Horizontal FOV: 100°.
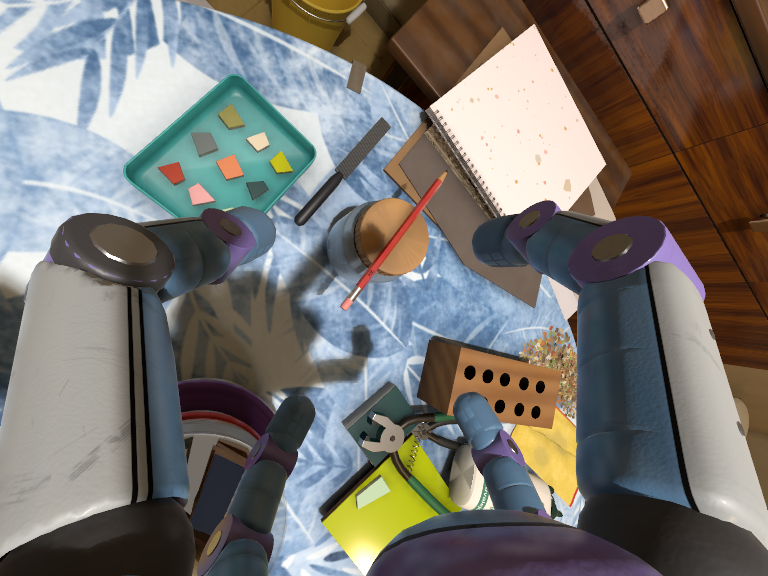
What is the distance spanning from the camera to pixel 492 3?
489mm

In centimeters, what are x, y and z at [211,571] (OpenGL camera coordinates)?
(-6.4, -10.5, -11.8)

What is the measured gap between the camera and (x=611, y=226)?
8.3 centimetres

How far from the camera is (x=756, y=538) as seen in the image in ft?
0.134

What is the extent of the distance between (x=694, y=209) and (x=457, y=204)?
0.567 meters

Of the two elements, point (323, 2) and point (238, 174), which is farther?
point (323, 2)

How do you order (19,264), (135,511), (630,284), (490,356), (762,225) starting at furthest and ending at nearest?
(762,225), (490,356), (19,264), (630,284), (135,511)

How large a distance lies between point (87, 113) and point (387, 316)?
35.6 centimetres

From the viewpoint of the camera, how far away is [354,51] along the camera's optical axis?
3.952 feet

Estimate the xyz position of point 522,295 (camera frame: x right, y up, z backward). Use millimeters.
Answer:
(215, -12, -498)

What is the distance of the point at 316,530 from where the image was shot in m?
0.370

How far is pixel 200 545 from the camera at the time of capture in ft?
0.718

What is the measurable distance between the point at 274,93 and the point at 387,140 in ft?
0.462

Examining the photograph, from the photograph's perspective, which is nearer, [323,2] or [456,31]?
[456,31]

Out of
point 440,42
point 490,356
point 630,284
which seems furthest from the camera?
point 440,42

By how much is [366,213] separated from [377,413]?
0.224 metres

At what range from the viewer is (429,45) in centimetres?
44.2

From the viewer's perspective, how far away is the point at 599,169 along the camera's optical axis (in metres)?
0.539

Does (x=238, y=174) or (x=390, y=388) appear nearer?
(x=238, y=174)

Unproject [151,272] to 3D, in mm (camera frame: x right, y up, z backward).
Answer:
(-53, 4, -74)

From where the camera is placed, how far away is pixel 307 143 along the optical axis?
0.349m

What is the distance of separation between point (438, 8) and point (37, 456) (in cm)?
59.2

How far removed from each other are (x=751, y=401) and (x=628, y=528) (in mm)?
2688
